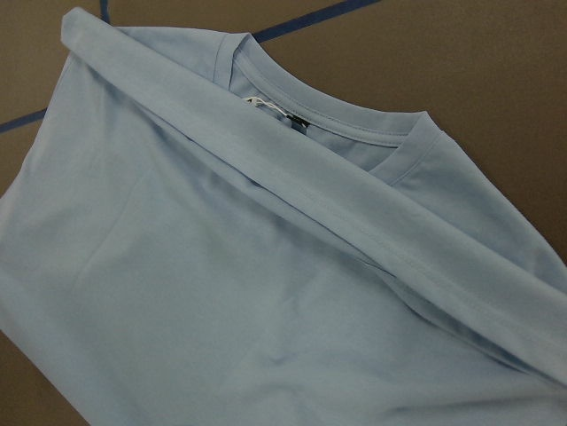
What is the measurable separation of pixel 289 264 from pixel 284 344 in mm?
58

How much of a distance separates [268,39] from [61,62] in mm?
231

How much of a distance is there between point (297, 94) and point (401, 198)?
0.375 feet

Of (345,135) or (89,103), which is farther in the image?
(89,103)

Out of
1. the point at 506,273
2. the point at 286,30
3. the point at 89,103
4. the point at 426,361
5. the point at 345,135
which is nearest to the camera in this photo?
the point at 506,273

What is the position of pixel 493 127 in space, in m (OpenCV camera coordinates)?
(0.137, -0.055, 0.268)

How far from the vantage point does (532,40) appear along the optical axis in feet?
0.864

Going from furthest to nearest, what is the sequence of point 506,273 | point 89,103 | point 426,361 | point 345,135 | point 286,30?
point 89,103
point 286,30
point 345,135
point 426,361
point 506,273

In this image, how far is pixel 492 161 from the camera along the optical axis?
0.874 feet

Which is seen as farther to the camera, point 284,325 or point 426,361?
point 284,325

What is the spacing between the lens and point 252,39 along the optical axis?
335mm

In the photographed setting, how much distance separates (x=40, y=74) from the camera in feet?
1.394

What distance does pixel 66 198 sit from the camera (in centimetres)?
39.1

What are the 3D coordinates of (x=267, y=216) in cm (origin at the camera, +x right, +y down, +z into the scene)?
(-1.4, 0.4, 31.8)

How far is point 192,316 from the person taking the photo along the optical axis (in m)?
0.333

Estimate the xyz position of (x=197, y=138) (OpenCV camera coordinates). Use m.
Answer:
(-0.073, -0.061, 0.340)

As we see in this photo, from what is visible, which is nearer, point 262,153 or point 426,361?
point 426,361

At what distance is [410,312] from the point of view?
275 mm

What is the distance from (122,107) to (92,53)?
66 mm

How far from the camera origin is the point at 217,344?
322mm

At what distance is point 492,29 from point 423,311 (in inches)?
7.61

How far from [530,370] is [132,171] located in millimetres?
336

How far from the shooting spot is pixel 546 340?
9.47 inches
